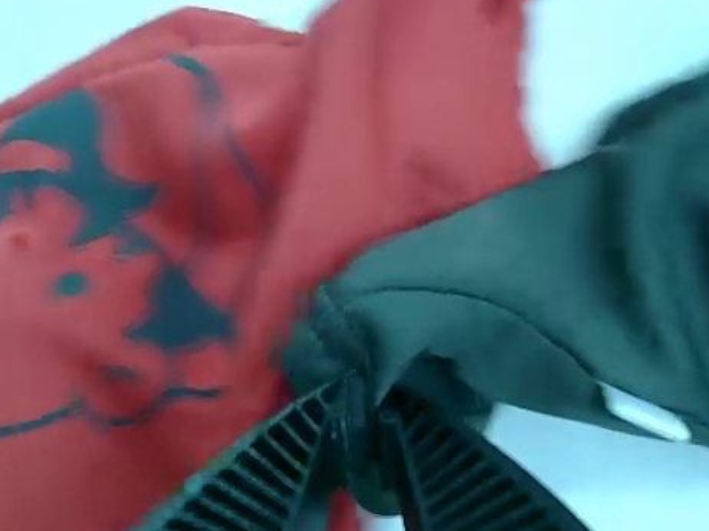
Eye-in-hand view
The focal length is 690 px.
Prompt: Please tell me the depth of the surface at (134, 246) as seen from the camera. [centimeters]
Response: 20.3

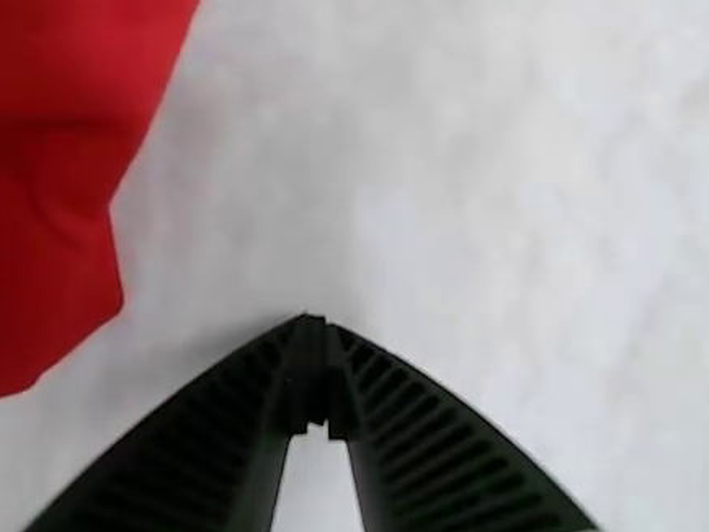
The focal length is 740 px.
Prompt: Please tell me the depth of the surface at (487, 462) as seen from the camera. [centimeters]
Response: 9.5

